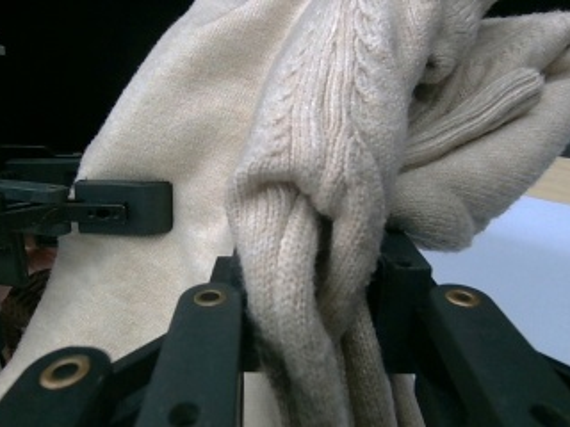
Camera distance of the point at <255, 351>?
7.8 cm
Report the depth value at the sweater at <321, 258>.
8.0 cm
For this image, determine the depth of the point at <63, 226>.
15.2 cm
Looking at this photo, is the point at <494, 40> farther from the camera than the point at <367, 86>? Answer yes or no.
yes
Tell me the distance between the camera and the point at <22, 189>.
15.1 cm
